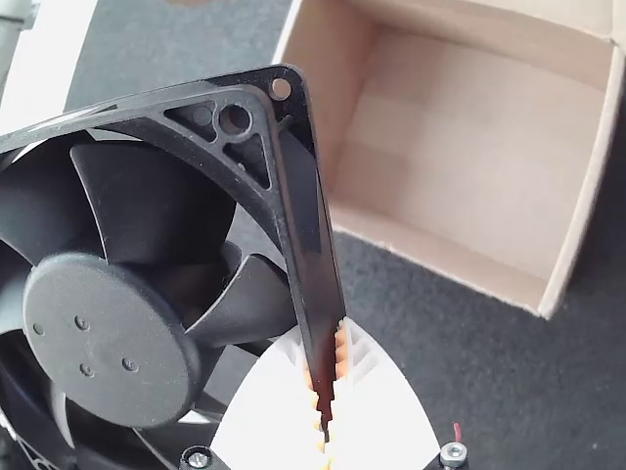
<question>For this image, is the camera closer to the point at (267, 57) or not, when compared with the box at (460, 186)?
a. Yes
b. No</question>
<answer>b</answer>
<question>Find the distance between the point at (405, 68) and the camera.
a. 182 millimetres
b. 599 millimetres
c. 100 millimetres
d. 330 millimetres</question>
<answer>d</answer>
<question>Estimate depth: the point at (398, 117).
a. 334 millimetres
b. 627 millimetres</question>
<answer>a</answer>
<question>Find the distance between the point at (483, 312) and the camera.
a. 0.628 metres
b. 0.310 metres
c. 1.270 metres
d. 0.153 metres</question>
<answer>b</answer>
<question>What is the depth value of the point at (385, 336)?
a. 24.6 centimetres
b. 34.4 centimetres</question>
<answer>b</answer>
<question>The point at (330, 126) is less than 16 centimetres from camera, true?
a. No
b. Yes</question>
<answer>a</answer>
